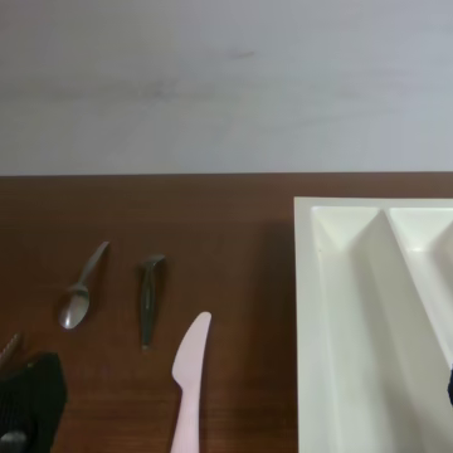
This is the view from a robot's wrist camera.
**With the origin at the shiny metal spoon at (73, 313) and x increasing to the left in the image, is the pink knife at (188, 366)'s x coordinate positive or negative?**
negative

**Between the shiny metal spoon at (73, 313) and the pink knife at (188, 366), which would max() with key set to pixel x return, the shiny metal spoon at (73, 313) or the pink knife at (188, 366)?**
the pink knife

